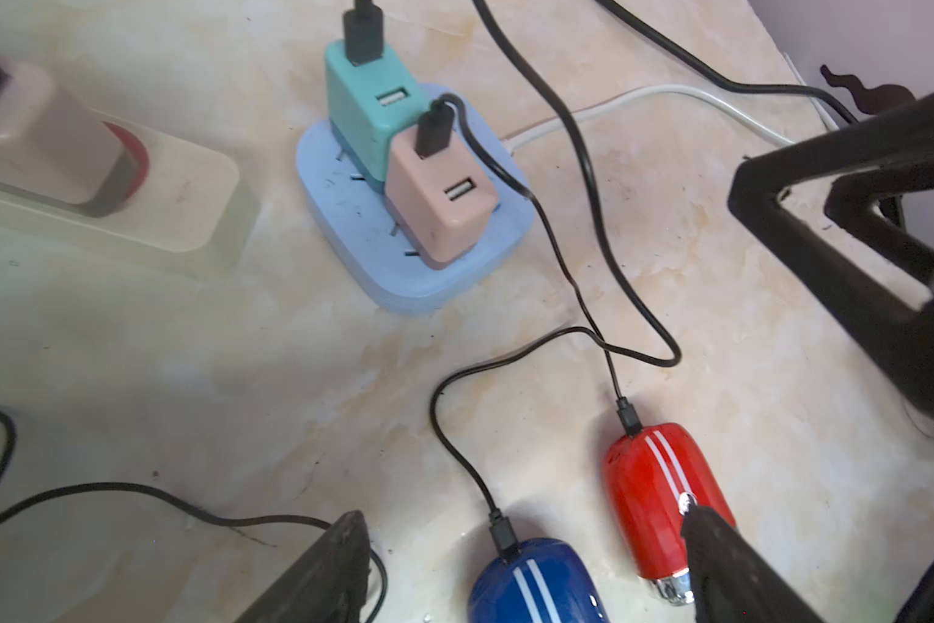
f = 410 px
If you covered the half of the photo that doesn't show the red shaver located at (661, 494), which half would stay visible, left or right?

right

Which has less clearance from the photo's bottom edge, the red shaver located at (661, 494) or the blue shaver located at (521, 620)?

the blue shaver

